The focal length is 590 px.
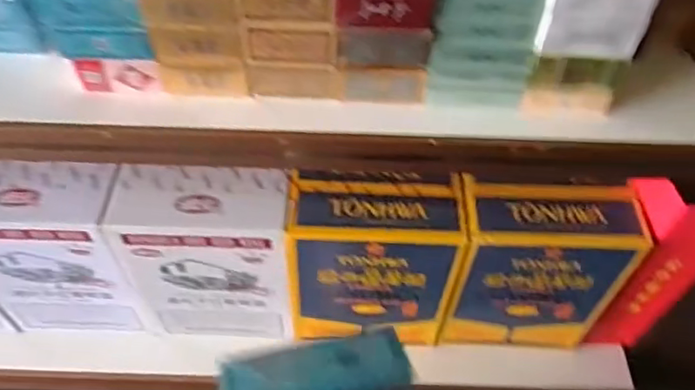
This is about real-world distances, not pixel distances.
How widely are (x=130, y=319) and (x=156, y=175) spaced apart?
313 mm

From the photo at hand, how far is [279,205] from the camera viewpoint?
78.1 cm

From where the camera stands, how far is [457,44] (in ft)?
1.88

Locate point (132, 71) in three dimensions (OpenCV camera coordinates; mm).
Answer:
(-220, -126, 601)

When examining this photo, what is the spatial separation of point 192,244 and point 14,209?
238 millimetres

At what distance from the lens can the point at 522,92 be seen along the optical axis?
0.61 metres

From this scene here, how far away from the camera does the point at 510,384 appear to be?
3.497 ft

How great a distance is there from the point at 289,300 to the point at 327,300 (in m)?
0.06

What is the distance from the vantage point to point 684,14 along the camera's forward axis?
652 mm

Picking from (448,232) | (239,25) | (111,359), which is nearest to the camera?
(239,25)

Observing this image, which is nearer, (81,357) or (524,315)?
(524,315)

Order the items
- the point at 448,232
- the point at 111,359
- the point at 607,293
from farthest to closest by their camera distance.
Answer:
the point at 111,359 → the point at 607,293 → the point at 448,232

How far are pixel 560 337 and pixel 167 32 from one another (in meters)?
0.81

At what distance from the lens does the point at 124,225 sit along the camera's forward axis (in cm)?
76.9

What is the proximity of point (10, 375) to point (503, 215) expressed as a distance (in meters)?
0.94

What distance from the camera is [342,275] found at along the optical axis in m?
0.84

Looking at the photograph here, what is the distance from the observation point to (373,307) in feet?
2.96

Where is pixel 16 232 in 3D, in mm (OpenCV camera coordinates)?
(-443, 51, 787)

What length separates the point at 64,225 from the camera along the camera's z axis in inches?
30.60

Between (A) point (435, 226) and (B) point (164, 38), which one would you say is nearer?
(B) point (164, 38)

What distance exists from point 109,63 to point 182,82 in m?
0.07

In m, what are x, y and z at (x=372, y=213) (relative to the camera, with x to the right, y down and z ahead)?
(0.033, 0.025, 0.784)

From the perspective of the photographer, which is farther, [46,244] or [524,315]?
[524,315]
